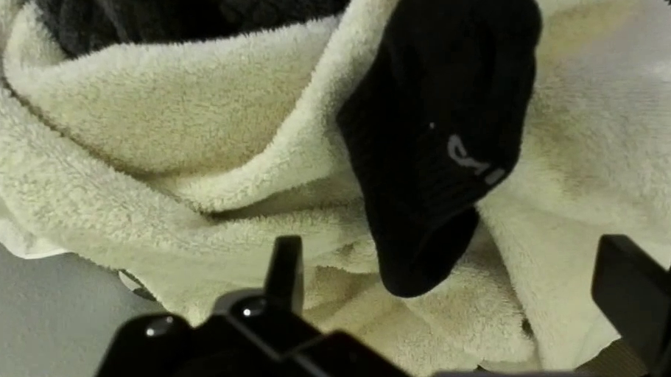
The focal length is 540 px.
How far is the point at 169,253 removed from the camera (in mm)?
259

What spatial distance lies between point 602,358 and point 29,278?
685 mm

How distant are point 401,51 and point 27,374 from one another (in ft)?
1.829

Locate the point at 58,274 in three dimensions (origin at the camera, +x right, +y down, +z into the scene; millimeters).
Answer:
(-331, 103, 652)

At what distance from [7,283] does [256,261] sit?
465mm

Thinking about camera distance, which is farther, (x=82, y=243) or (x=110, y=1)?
(x=82, y=243)

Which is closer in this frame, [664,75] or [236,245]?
[664,75]

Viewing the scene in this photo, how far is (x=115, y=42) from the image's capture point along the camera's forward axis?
268 mm

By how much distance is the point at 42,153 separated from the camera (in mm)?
247

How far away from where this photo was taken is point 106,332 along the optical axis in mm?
645

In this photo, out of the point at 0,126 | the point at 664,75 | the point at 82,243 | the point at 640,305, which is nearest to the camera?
the point at 640,305

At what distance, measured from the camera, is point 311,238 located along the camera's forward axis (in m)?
0.288

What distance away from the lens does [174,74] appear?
0.786ft

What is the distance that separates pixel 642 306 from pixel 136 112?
21.5 cm

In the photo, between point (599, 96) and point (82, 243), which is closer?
point (599, 96)

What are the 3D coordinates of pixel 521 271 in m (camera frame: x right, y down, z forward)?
(0.105, 0.047, 0.302)

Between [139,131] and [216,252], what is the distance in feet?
0.223

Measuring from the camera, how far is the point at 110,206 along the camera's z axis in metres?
0.254

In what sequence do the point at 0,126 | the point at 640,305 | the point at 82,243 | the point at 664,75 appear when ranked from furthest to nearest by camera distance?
the point at 82,243
the point at 0,126
the point at 664,75
the point at 640,305

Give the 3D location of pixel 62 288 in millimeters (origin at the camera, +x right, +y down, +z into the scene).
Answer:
(-323, 119, 645)

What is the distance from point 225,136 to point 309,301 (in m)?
0.187

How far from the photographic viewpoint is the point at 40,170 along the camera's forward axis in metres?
0.250

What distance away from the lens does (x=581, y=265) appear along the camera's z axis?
293mm
